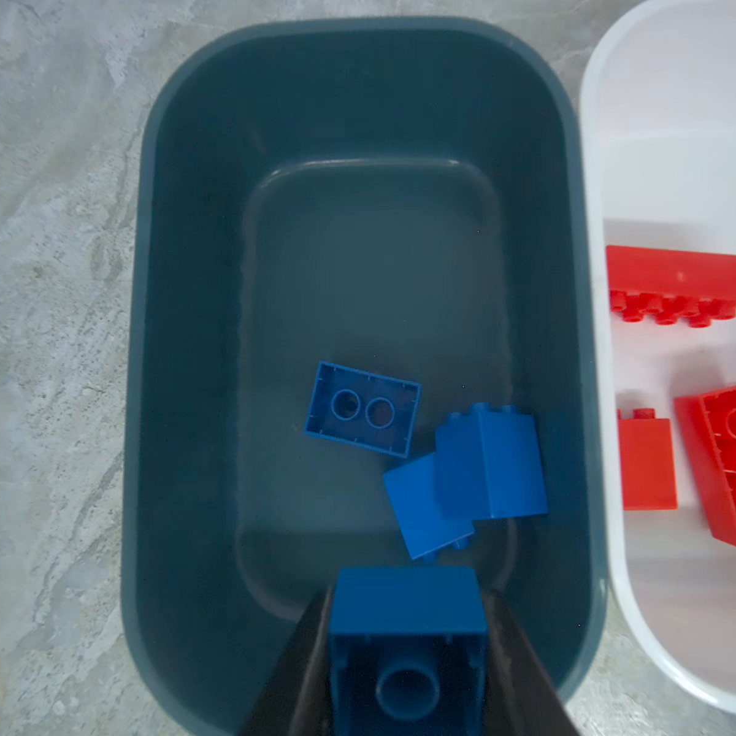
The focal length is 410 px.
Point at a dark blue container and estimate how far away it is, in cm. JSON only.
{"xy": [362, 210], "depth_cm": 21.5}
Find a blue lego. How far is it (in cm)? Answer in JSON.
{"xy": [407, 627], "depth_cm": 7.9}
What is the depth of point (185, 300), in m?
0.171
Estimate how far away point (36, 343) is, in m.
0.218
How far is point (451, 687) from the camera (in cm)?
8.1
